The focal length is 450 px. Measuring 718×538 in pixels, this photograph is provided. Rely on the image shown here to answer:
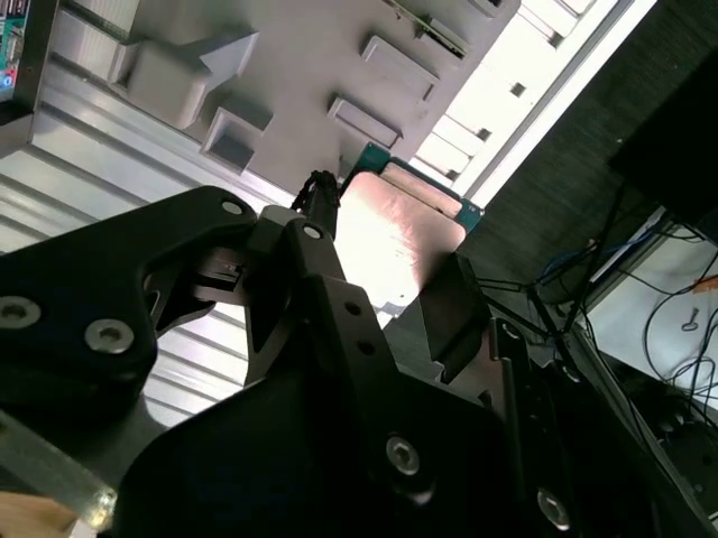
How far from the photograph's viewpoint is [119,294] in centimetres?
7.3

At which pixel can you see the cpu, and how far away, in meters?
(396,241), 0.149 meters

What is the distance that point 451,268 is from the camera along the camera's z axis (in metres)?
0.150

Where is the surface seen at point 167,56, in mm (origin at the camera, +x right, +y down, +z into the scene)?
(-80, -88, 186)

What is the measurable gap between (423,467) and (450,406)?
0.025m

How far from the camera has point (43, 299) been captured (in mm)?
66

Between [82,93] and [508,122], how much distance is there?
1.066 ft

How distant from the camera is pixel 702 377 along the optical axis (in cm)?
149.4

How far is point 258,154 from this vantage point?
0.350 meters

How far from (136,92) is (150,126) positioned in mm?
168

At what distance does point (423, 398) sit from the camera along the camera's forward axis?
85 millimetres

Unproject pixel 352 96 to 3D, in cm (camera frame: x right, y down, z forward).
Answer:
(-0.3, -12.4, 32.6)

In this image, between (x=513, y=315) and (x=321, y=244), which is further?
(x=513, y=315)

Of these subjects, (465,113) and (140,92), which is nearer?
(140,92)

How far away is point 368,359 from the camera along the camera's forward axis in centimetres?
7.9

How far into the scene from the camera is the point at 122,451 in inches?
2.44

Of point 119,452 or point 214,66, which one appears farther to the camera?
point 214,66

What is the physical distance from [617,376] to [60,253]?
1.836m
